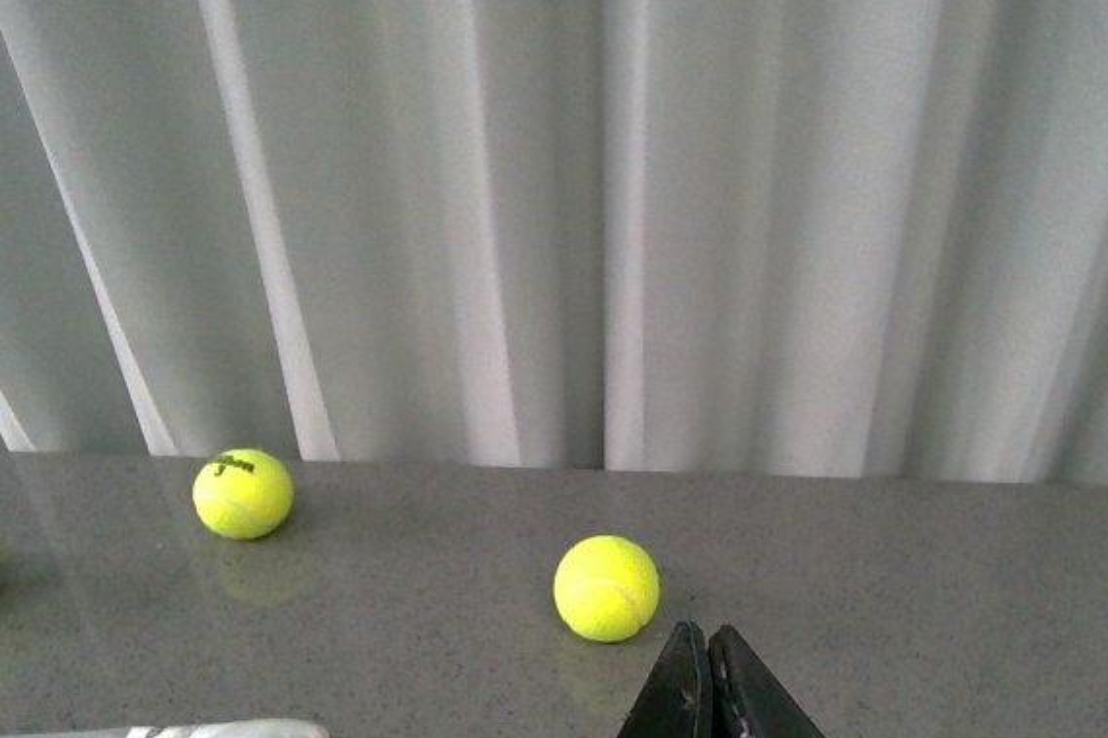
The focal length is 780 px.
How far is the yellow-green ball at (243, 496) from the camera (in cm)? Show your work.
Physical size ≈ 6.7 cm
Edge pixels: (243, 450), (243, 538)
Size in pixels = 538 - 450 = 88 px
Distance from the camera = focal length × physical size / size in pixels = 780 × 6.7 / 88 = 59.4 cm
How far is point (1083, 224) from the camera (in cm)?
57.5
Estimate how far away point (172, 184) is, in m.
0.62
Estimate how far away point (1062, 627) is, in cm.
52.8
